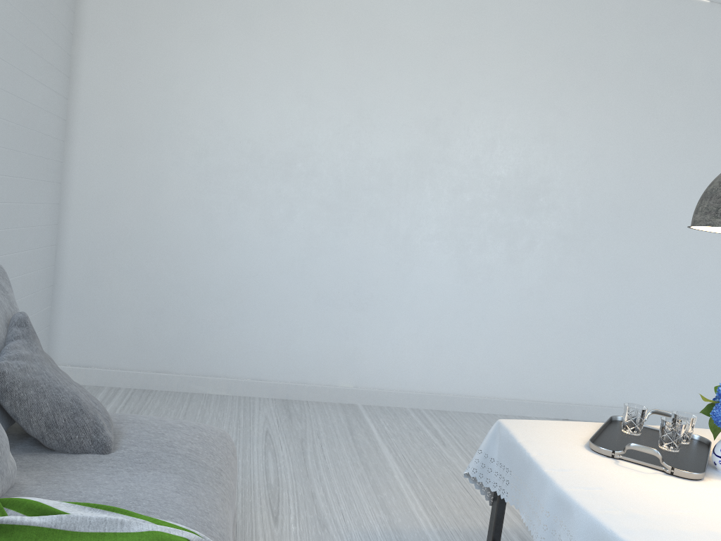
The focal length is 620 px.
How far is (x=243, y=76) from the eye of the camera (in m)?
4.60

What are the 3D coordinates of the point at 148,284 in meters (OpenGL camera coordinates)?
(-1.58, -0.02, -4.66)

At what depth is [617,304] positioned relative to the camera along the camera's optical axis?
537 centimetres

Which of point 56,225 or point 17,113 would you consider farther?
point 56,225

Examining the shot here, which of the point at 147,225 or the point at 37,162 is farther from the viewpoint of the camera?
the point at 147,225

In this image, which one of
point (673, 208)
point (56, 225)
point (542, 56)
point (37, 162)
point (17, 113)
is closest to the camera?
point (17, 113)

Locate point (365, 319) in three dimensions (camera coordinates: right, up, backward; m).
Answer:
(0.04, -0.30, -4.98)

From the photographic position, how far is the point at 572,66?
199 inches

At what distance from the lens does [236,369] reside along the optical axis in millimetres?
4846

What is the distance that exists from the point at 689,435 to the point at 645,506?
82 centimetres

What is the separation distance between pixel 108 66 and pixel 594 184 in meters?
3.89

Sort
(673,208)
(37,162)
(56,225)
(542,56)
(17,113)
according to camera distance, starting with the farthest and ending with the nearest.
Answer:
(673,208), (542,56), (56,225), (37,162), (17,113)

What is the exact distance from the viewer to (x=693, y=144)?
5.32 meters

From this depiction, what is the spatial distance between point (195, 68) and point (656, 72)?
372cm

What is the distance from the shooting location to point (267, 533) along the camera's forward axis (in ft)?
9.33

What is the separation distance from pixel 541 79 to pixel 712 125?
1612 mm

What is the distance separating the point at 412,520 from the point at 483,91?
10.9 feet

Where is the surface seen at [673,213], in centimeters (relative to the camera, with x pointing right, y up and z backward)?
(269, 58, -536)

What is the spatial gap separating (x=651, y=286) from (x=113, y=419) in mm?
4575

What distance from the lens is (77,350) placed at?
462 cm

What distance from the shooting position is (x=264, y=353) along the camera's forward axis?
192 inches

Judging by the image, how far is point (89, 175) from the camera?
4.50 meters

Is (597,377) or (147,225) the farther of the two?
(597,377)
